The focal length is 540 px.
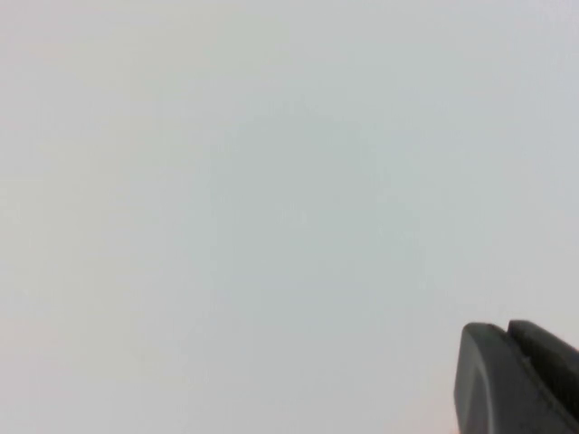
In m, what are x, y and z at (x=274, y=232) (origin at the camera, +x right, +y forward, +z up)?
(-0.011, 0.520, -0.008)

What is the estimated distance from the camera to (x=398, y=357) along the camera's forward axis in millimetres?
538

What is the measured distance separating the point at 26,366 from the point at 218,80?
0.329m

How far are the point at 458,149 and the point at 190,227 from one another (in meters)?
0.262

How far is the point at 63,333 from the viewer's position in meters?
0.526

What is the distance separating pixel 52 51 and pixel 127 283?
8.67 inches

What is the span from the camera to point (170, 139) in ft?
1.655

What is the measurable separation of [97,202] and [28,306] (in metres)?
0.121

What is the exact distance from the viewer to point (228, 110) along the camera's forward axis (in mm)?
502

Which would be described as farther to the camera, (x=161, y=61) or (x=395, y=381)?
(x=395, y=381)

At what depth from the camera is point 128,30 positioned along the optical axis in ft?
1.606

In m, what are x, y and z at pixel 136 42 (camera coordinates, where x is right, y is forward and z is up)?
(-0.134, 0.491, 0.163)

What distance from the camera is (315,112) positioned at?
50.5 cm

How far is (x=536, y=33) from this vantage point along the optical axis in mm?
499

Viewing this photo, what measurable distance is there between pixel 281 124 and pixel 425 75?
5.45 inches

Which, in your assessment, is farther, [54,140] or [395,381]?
[395,381]

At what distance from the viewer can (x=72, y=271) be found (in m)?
0.519

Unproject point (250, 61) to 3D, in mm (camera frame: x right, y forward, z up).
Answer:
(-33, 496, 148)

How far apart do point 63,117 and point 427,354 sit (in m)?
0.409

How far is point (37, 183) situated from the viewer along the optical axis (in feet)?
1.662
